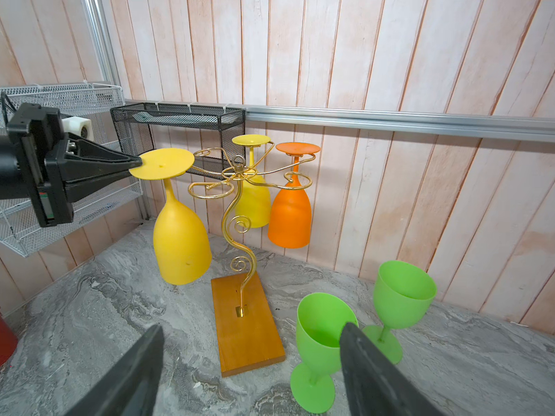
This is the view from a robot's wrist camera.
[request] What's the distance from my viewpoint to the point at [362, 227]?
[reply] 62.0 cm
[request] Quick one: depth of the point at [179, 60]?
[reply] 58.7 cm
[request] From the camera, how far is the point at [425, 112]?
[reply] 48.4 cm
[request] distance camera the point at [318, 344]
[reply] 30.8 cm
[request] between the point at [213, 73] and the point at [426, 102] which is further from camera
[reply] The point at [213, 73]
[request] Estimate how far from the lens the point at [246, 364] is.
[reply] 42.0 cm
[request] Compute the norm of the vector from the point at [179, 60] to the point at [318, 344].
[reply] 67.4 cm
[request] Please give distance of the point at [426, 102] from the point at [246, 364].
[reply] 56.9 cm
